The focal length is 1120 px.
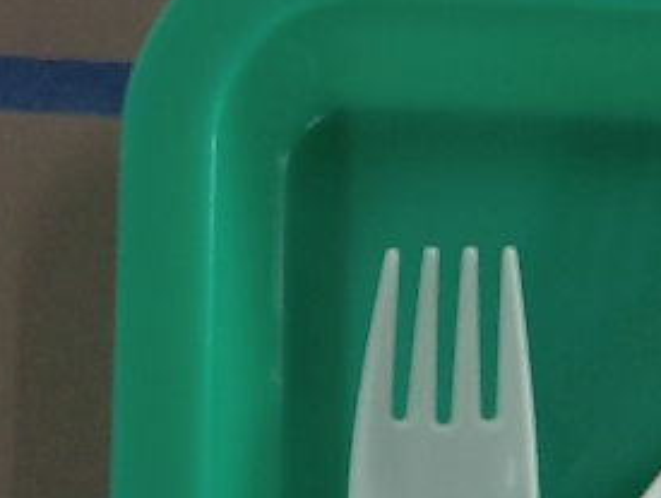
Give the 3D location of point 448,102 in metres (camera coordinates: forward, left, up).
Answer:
(0.195, -0.020, 0.025)

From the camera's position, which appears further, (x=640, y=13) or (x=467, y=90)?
(x=467, y=90)

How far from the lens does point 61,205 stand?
0.641ft

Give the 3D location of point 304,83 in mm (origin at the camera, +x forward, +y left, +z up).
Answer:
(186, 4, 27)

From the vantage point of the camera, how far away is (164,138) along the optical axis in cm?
16.5

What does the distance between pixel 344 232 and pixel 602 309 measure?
0.047 metres

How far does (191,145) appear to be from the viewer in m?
0.165

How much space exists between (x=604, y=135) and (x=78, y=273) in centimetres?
9.5

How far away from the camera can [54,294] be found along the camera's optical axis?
0.194m

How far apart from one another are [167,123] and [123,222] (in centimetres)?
1.6

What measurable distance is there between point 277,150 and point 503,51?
41 mm

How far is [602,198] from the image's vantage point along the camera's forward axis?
19.7cm

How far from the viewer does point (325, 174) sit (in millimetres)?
195

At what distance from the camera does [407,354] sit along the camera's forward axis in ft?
0.596

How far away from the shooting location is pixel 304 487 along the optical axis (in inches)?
7.43

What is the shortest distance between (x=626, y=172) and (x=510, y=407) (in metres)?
0.051

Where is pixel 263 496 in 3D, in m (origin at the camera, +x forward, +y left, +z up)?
(0.185, 0.011, -0.041)

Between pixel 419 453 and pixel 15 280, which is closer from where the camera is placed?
pixel 419 453

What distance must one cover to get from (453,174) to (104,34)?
0.215 ft

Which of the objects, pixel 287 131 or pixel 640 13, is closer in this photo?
pixel 640 13

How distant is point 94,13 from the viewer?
0.199 meters
